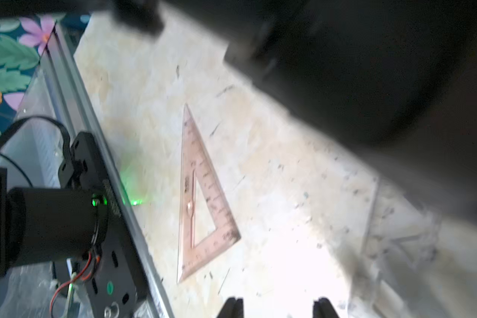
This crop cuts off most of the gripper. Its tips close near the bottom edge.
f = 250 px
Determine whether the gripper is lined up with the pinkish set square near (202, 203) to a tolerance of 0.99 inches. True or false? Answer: False.
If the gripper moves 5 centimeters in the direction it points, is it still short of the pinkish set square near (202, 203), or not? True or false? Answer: True.
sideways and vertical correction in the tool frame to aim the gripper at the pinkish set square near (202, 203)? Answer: Left: 2.2 inches and down: 0.8 inches.
